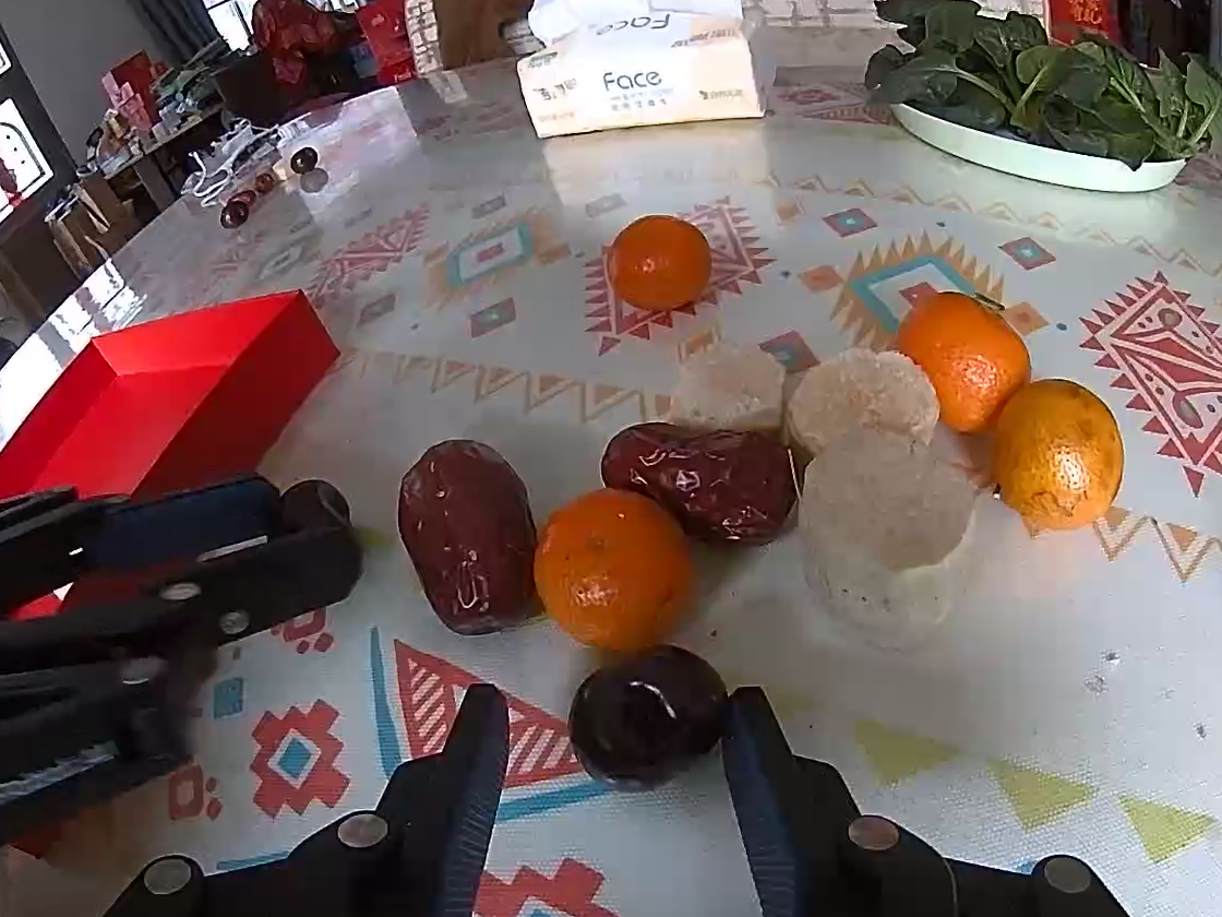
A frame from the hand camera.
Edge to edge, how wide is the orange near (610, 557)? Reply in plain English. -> For the orange near (610, 557), the width is 3.1 centimetres.
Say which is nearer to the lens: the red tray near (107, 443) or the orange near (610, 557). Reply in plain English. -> In this photo, of the red tray near (107, 443) and the orange near (610, 557), the one closer to the camera is the orange.
